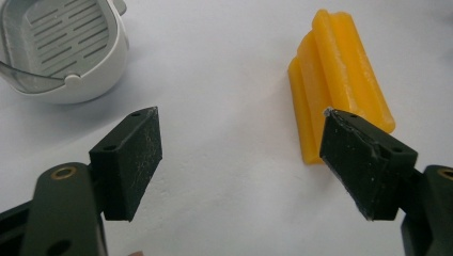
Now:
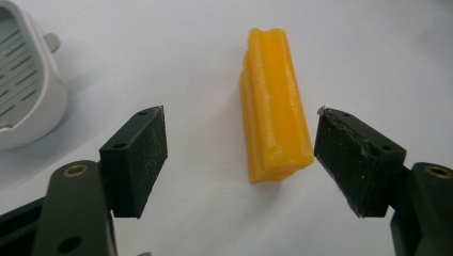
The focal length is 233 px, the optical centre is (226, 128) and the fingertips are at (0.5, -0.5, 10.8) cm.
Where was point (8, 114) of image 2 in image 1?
[71, 67]
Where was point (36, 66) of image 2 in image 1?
[107, 24]
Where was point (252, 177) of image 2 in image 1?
[306, 159]
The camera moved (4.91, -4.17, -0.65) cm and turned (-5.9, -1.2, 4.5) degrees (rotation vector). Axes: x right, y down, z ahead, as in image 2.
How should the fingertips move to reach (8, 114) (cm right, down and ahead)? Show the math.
Match in image 1: (71, 67)
Lens distortion: small
Corrected for the turn = (71, 67) rotated by (5.9, 1.2, -4.5) degrees = (68, 54)
Shift in x = 68 - 8 = 60 px
Pixels from centre = 68 - 226 = -158 px
Depth = (focal length * move right - pixels from centre * move ahead) / shift = (233 * 4.91 - (-158) * (-0.65)) / 60 = (1144.03 - 102.7) / 60 = 1041.33 / 60 = 17.4 cm
Right of the camera ~ -16.5 cm
Down from the camera ~ -1.0 cm
Offset = (right, down, depth) - fingertips = (-16.5, -1.0, 17.4) - (0.5, -0.5, 10.8) = (-17.0, -0.5, 6.6) cm
Would the fingertips close on that exact spot? no
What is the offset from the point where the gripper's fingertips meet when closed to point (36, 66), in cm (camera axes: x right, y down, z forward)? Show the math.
Match in image 1: (107, 24)
Lens distortion: small
Corrected for the turn = (107, 24) rotated by (5.9, 1.2, -4.5) degrees = (98, 5)
Shift in x = 98 - 36 = 62 px
Pixels from centre = 98 - 226 = -128 px
Depth = (focal length * move right - pixels from centre * move ahead) / shift = (233 * 4.91 - (-128) * (-0.65)) / 62 = (1144.03 - 83.2) / 62 = 1060.83 / 62 = 17.1 cm
Right of the camera ~ -14.1 cm
Down from the camera ~ -4.6 cm
Offset = (right, down, depth) - fingertips = (-14.1, -4.6, 17.1) - (0.5, -0.5, 10.8) = (-14.6, -4.1, 6.3) cm
Would the fingertips close on that exact spot? no
